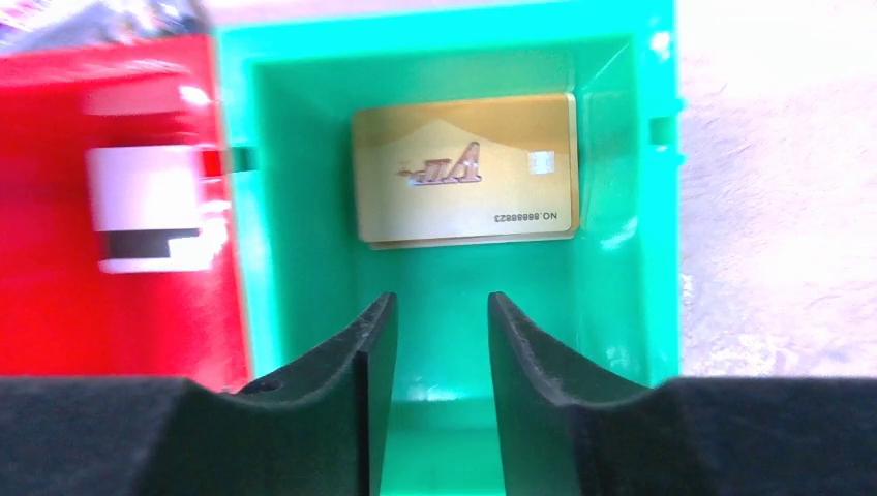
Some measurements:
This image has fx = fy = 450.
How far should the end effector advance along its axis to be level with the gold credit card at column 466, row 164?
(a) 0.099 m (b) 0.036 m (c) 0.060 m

c

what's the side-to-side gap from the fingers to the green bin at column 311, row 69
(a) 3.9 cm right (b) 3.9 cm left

b

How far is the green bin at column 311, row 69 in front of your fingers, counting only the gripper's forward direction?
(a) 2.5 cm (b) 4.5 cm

b

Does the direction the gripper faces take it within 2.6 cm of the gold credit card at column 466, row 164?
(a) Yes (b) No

a

